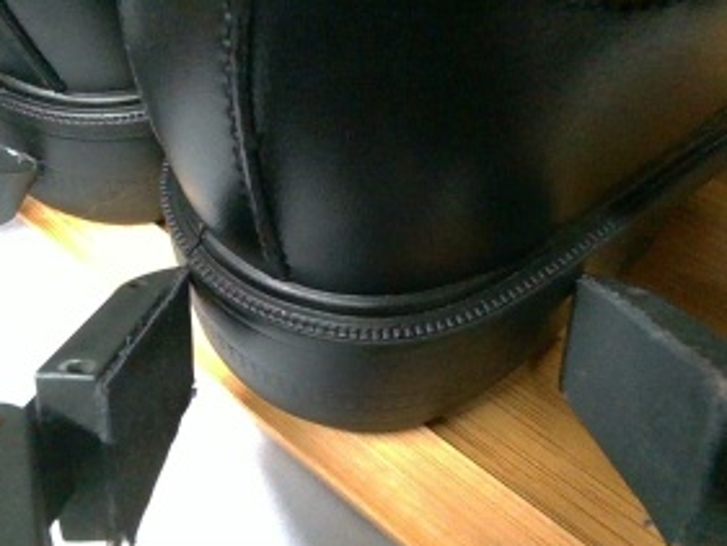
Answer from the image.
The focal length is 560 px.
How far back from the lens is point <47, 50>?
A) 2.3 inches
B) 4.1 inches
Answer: B)
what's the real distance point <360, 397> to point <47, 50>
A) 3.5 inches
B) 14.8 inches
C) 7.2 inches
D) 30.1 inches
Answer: A)
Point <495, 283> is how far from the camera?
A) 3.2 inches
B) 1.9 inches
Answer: A)
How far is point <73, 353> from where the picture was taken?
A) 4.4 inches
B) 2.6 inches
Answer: B)
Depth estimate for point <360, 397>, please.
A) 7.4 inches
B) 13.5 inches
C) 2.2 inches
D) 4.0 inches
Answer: D)
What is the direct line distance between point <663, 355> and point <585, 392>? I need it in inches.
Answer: 0.7 inches.
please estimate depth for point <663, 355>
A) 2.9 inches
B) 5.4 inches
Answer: A)
